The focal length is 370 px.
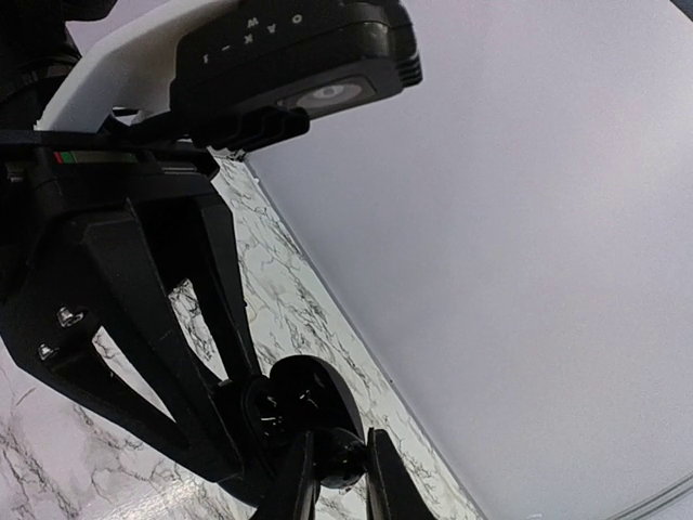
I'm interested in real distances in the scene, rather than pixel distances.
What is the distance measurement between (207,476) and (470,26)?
2.675 feet

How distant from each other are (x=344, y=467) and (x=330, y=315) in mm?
631

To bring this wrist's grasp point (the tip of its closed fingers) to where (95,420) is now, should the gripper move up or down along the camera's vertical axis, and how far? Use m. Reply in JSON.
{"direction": "down", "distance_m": 0.108}

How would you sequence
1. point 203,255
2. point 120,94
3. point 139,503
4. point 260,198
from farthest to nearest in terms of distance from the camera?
1. point 260,198
2. point 139,503
3. point 203,255
4. point 120,94

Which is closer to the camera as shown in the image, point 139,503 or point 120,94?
point 120,94

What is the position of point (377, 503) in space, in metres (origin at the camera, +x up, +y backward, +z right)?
(-0.052, -0.067, 0.009)

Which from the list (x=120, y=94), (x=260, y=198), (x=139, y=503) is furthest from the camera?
(x=260, y=198)

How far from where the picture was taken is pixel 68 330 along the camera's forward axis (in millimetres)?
81

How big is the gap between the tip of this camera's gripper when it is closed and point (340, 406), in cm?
1.5

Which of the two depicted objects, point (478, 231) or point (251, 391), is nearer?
point (251, 391)

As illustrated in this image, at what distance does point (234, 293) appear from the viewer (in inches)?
4.49

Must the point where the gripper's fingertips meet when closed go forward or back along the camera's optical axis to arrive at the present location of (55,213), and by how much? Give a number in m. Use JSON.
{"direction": "back", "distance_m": 0.031}

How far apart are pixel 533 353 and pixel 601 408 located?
0.591ft

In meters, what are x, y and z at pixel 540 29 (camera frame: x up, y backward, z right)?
(0.441, -0.554, 0.395)

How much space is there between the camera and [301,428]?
0.338 ft

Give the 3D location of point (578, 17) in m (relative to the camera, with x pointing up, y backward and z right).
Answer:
(0.463, -0.511, 0.468)

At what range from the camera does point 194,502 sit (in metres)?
0.306

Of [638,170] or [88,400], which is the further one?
[638,170]

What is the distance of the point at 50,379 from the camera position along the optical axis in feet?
0.279

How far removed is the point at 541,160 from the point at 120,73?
26.36 inches

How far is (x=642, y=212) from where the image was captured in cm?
48.9

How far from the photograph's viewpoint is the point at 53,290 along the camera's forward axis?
0.235 ft

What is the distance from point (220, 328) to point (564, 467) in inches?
29.89

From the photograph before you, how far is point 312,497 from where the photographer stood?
0.259 ft

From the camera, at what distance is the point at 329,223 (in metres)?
0.801

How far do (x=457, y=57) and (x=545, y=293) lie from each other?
1.577 feet

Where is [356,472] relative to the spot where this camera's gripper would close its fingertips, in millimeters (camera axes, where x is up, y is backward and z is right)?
(-4, 7, 4)
